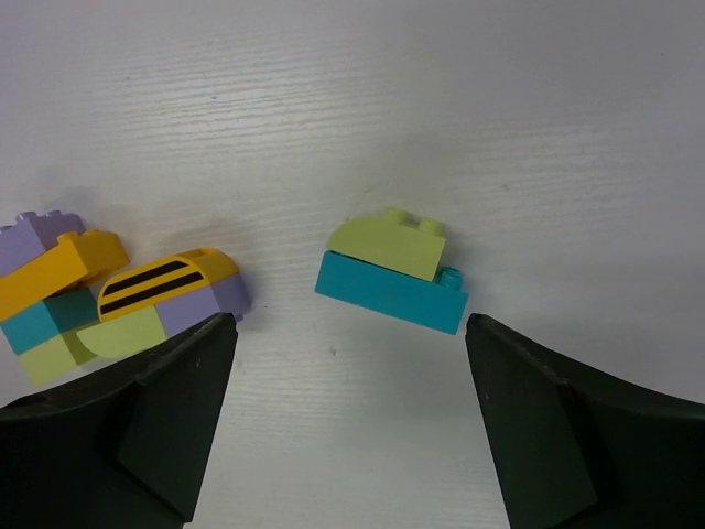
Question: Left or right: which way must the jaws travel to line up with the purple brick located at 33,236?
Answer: left

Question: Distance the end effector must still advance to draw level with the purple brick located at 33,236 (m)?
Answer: approximately 0.063m

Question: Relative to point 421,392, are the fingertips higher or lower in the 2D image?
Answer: higher

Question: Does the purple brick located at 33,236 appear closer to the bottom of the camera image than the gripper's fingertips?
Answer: no

